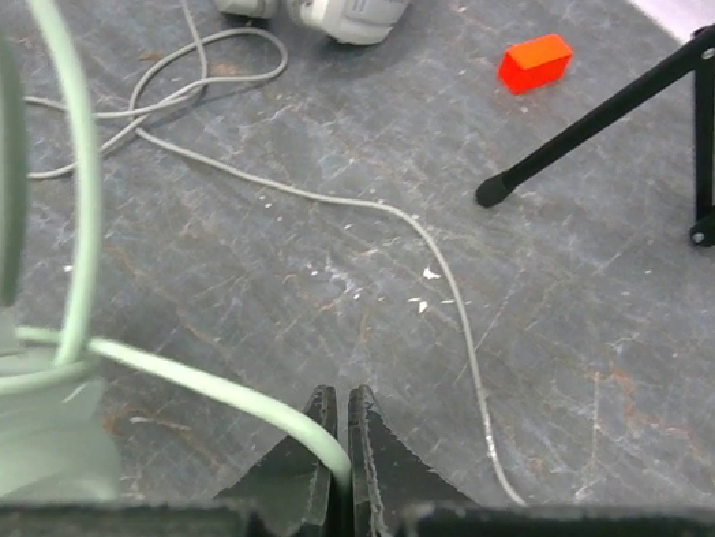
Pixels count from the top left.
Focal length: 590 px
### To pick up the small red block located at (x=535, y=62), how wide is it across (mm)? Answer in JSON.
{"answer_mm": 38}

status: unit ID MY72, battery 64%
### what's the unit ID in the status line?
The unit ID is MY72.

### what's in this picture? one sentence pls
A gripper's dark jaws point at a grey marble-patterned floor with a pale cable running across it, a pale green object at the left, an orange-red block near the top and a black leg-like stand at the right.

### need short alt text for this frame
Gripper view of a grey marbled floor with a loose cable and a bright orange-red block.

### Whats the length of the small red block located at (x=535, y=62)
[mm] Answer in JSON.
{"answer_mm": 61}

